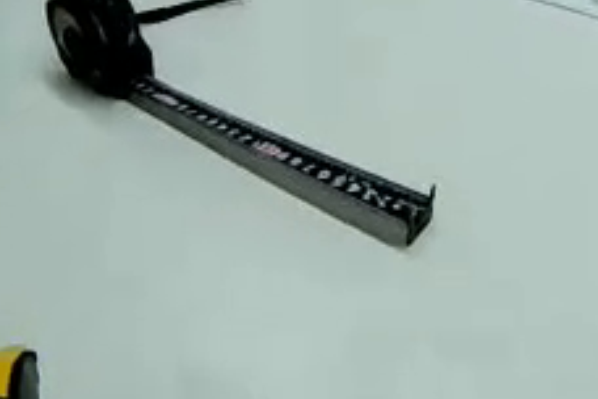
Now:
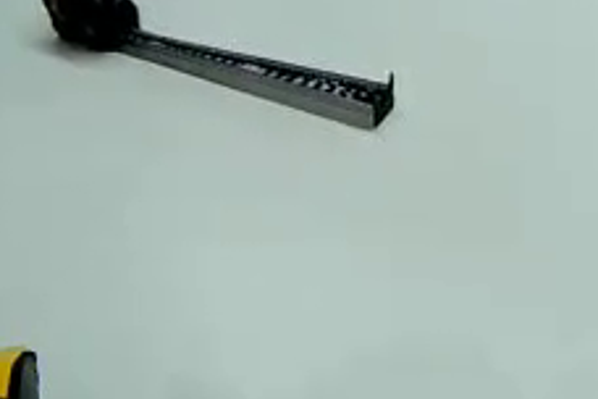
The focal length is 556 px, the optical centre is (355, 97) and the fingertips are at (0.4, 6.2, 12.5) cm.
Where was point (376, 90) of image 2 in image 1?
[412, 201]
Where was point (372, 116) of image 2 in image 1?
[405, 233]
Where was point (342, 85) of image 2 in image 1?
[374, 188]
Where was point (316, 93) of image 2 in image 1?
[343, 194]
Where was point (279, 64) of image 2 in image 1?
[304, 149]
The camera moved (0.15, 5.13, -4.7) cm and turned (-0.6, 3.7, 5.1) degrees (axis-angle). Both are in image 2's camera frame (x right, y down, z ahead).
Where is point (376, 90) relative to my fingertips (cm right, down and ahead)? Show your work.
Match in image 1: (412, 201)
Lens distortion: small
Without the rotation = (412, 201) rotated by (0.6, -3.7, -5.1) degrees = (385, 191)
Parallax in y = 191 − 90 = 101 px
Pixels from centre = 191 − 97 = 94 px
Depth = (focal length × move down − pixels from centre × move ahead) ÷ parallax = (556 × 5.13 − 94 × (-4.7)) ÷ 101 = (2852.28 − (-441.8)) ÷ 101 = 3294.08 ÷ 101 = 32.6 cm
Right of the camera = (x − centre x) × depth ÷ focal length = (376 − 355) × 32.6 ÷ 556 = 1.2 cm
Down from the camera = (y − centre y) × depth ÷ focal length = (90 − 97) × 32.6 ÷ 556 = -0.4 cm
Offset = (right, down, depth) − fingertips = (1.2, -0.4, 32.6) − (0.4, 6.2, 12.5) = (0.8, -6.6, 20.1) cm
Is that point where the fingertips would close? no
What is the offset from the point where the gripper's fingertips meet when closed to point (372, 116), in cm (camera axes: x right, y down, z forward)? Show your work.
Match in image 1: (405, 233)
Lens distortion: small
Without the rotation = (405, 233) rotated by (0.6, -3.7, -5.1) degrees = (380, 223)
Parallax in y = 223 − 116 = 107 px
Pixels from centre = 223 − 97 = 126 px
Depth = (focal length × move down − pixels from centre × move ahead) ÷ parallax = (556 × 5.13 − 126 × (-4.7)) ÷ 107 = (2852.28 − (-592.2)) ÷ 107 = 3444.48 ÷ 107 = 32.2 cm
Right of the camera = (x − centre x) × depth ÷ focal length = (372 − 355) × 32.2 ÷ 556 = 1.0 cm
Down from the camera = (y − centre y) × depth ÷ focal length = (116 − 97) × 32.2 ÷ 556 = 1.1 cm
Offset = (right, down, depth) − fingertips = (1.0, 1.1, 32.2) − (0.4, 6.2, 12.5) = (0.6, -5.1, 19.7) cm
Is that point where the fingertips would close? no
